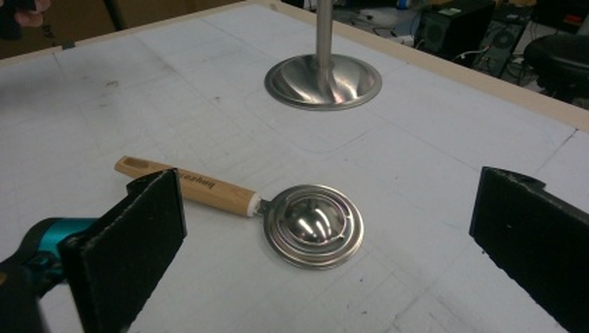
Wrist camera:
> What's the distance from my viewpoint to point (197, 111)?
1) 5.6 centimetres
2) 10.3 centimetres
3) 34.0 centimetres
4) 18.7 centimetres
3
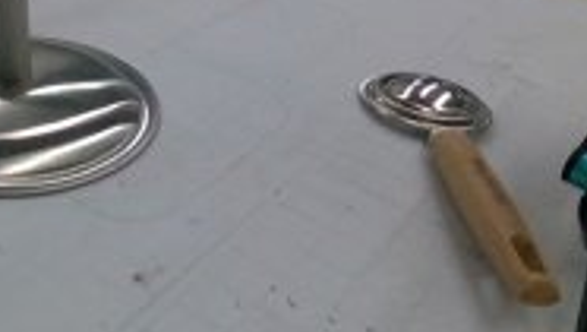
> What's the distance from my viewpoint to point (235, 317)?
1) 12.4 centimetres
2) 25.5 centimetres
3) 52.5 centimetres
2
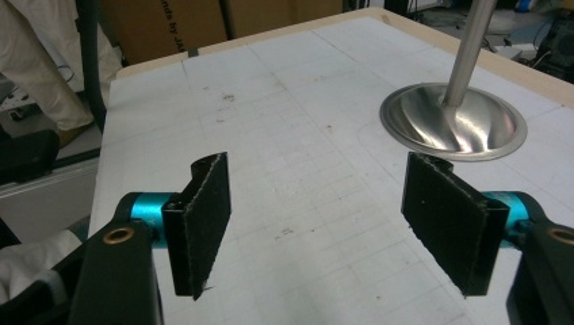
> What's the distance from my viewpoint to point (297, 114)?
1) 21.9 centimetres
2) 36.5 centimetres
2
